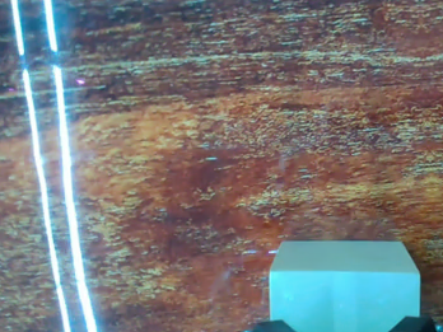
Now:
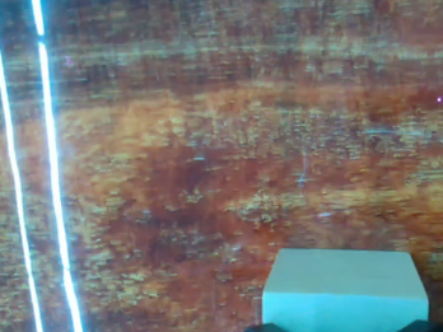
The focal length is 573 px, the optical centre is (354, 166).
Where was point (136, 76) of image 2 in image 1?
[152, 83]
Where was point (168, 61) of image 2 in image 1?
[181, 69]
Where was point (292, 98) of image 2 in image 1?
[297, 100]
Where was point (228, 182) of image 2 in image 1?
[239, 180]
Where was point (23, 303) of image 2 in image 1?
[46, 301]
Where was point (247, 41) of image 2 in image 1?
[254, 48]
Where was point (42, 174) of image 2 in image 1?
[61, 177]
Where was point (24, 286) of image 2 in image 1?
[47, 285]
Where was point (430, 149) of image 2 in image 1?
[425, 144]
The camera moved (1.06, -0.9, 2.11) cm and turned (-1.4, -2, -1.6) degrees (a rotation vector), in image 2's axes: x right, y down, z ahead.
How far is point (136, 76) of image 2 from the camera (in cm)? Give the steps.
In image 1: (152, 83)
Lens distortion: small
With the camera's turn undone = (152, 83) rotated by (1.4, 2, 1.6) degrees = (176, 64)
Parallax in x = 176 − 136 = 40 px
Pixels from centre = 176 − 354 = -178 px
Depth = (focal length × move right − pixels from centre × move ahead) / parallax = (573 × 1.06 − (-178) × 2.11) / 40 = (607.38 − (-375.58)) / 40 = 982.96 / 40 = 24.6 cm
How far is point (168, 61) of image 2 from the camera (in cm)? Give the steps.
In image 1: (181, 69)
Lens distortion: small
With the camera's turn undone = (181, 69) rotated by (1.4, 2, 1.6) degrees = (205, 51)
Parallax in x = 205 − 168 = 37 px
Pixels from centre = 205 − 354 = -149 px
Depth = (focal length × move right − pixels from centre × move ahead) / parallax = (573 × 1.06 − (-149) × 2.11) / 37 = (607.38 − (-314.39)) / 37 = 921.77 / 37 = 24.9 cm
